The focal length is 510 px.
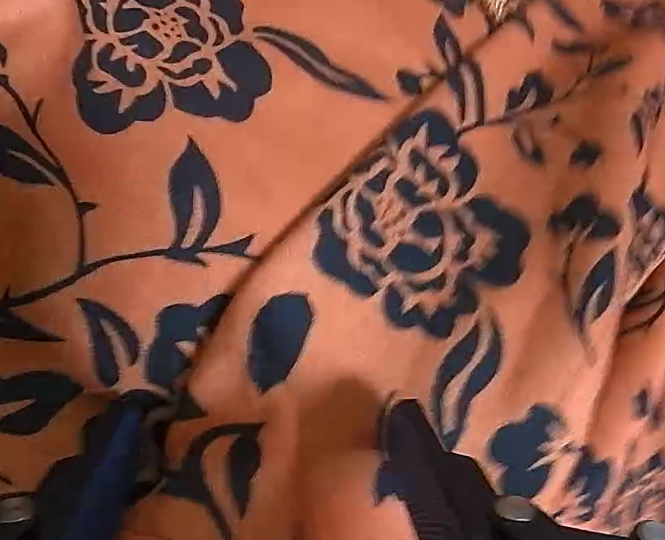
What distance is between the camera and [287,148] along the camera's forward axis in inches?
5.41

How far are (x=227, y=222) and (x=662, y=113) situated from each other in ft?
0.759

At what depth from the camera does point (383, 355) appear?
0.127 meters

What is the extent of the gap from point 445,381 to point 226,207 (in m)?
0.072

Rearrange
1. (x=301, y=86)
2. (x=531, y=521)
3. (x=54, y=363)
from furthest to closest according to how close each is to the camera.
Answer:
(x=301, y=86) > (x=54, y=363) > (x=531, y=521)

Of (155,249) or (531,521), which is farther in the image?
(155,249)

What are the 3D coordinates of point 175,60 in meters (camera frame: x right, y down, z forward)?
(-0.044, -0.061, 0.134)

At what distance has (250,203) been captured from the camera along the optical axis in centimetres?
13.0

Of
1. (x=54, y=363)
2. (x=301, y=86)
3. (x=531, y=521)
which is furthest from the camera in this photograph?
(x=301, y=86)

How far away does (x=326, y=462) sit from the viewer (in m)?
0.111

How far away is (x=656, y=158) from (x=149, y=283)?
0.763ft

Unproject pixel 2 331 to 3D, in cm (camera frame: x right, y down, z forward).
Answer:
(-7.8, 1.5, 10.3)

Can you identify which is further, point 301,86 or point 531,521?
point 301,86

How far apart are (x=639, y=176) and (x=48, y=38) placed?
0.797 ft

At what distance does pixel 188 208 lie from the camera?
12.4 centimetres

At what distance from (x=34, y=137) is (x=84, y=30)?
3.8cm

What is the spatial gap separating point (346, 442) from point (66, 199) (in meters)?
0.091

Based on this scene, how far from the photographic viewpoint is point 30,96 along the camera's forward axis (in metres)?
0.115

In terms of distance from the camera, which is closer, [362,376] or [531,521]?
[531,521]

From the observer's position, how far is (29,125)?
0.114m

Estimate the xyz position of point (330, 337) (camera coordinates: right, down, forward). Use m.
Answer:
(0.000, 0.017, 0.125)

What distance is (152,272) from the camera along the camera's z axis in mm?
118

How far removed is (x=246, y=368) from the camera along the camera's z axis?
4.64 inches
